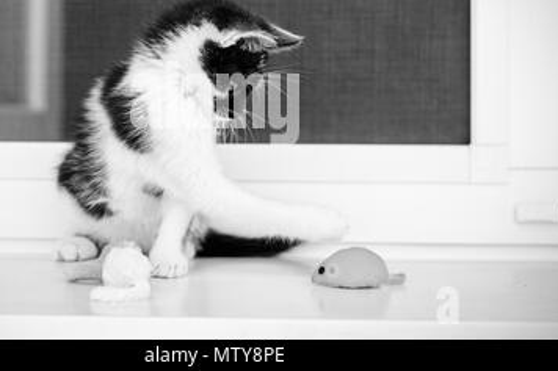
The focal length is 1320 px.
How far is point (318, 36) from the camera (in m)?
1.011
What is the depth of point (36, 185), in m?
1.005
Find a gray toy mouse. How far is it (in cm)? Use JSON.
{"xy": [355, 270], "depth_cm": 84.6}
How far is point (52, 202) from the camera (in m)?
1.004
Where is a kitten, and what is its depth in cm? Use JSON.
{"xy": [174, 146], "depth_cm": 88.0}
